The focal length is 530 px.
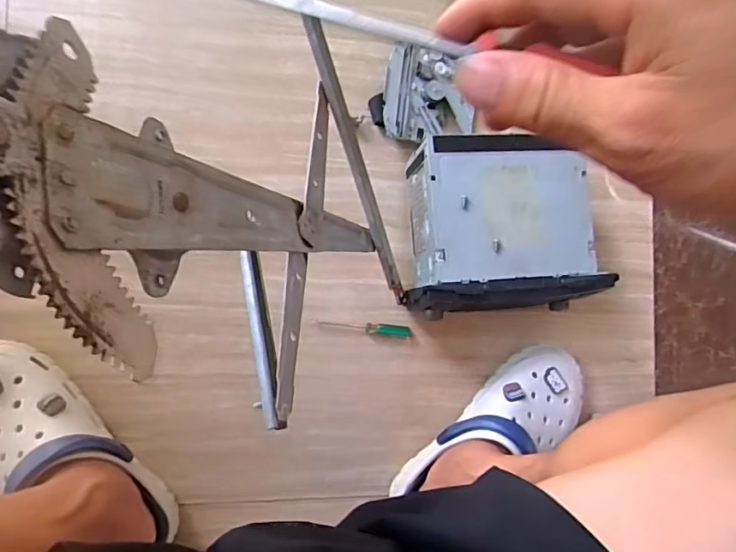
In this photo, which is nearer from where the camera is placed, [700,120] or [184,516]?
[700,120]

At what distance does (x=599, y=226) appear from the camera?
25.97 inches

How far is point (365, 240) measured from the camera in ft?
1.873

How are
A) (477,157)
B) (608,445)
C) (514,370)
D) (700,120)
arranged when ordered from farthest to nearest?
(514,370) > (477,157) > (608,445) > (700,120)

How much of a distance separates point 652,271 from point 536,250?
7.47 inches

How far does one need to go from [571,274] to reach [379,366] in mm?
239

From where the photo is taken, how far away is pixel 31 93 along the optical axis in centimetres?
22.7

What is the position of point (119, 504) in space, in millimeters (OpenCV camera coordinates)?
(-235, 216, 499)

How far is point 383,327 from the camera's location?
621 millimetres

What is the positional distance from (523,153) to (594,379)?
0.309 meters

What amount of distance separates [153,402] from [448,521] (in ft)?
1.225

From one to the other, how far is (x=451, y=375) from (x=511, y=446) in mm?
119

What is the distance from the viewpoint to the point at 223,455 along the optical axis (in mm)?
596

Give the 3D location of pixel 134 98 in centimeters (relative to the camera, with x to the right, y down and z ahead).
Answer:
(-27.1, -20.7, 61.3)

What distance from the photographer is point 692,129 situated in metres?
0.154

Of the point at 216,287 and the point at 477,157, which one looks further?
the point at 216,287

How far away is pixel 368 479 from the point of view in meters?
0.619

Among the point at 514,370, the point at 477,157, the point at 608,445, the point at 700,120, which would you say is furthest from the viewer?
the point at 514,370

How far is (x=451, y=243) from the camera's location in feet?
1.740

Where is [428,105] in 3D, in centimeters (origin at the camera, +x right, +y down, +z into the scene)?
(7.3, -20.4, 63.1)

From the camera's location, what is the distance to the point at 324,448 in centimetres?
61.5

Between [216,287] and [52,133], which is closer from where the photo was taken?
[52,133]

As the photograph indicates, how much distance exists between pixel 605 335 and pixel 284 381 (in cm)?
44.2
